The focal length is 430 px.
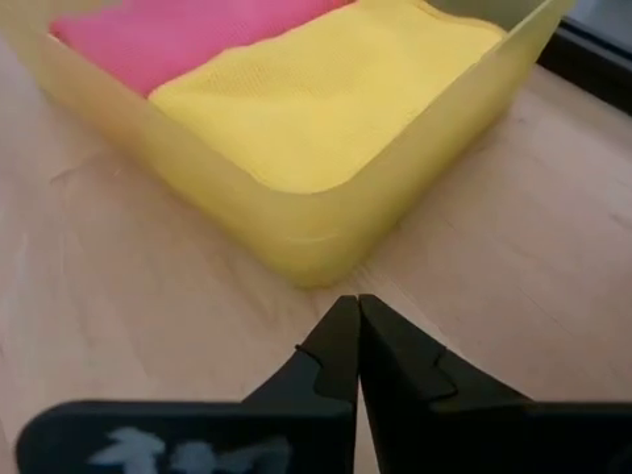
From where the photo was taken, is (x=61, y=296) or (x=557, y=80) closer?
(x=61, y=296)

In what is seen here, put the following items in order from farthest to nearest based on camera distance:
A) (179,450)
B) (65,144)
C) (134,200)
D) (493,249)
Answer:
(65,144) > (134,200) > (493,249) > (179,450)

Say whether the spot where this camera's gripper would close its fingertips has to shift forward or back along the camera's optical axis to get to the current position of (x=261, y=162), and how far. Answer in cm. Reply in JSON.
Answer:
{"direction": "forward", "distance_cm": 4.4}

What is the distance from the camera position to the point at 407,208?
18.3cm

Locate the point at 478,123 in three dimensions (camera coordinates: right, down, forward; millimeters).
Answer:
(73, -51, 191)

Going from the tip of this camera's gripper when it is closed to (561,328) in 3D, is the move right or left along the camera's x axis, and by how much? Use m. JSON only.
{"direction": "right", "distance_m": 0.080}

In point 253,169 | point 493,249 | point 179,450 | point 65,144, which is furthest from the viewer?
point 65,144

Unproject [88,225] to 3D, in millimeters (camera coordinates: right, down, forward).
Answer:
(-101, -5, 188)

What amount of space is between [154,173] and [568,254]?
7.20 inches

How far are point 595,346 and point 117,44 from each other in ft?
0.772

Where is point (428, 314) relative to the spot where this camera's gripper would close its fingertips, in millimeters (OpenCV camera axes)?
(32, 10, 51)

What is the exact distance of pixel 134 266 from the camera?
0.574ft

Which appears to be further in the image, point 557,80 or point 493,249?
point 557,80

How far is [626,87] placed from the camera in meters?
0.214

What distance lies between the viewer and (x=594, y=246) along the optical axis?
17.4 cm

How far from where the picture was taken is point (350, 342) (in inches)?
2.98

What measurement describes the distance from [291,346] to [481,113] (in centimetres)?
12.6

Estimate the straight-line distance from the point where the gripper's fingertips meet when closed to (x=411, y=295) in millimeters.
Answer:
61

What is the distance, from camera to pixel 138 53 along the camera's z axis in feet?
0.632

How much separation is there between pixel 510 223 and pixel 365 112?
78 mm

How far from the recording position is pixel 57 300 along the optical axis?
167mm

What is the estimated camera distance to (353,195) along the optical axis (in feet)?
0.418

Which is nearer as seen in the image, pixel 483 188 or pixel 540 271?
pixel 540 271

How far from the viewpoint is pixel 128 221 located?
188 mm

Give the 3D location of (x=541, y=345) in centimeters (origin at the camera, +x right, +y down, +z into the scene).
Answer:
(8.1, 3.9, 15.2)

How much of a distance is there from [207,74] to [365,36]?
0.250 ft

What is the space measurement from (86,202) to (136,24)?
0.090 meters
